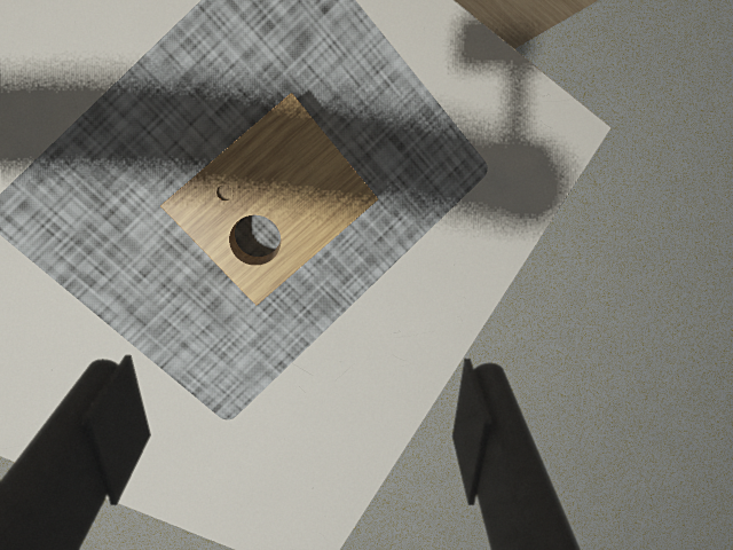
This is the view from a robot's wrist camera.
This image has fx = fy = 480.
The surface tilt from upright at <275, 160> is 90°.
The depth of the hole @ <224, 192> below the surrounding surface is 0.6 cm.
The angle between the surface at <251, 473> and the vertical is 90°.
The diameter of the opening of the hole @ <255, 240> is 4.2 cm.
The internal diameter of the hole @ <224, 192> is 1.3 cm.
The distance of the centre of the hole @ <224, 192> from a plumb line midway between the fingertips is 6.2 cm.
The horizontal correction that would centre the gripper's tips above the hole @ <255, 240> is 2.5 cm.
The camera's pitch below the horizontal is 75°.
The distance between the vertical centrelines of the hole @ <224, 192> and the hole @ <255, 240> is 4.5 cm.
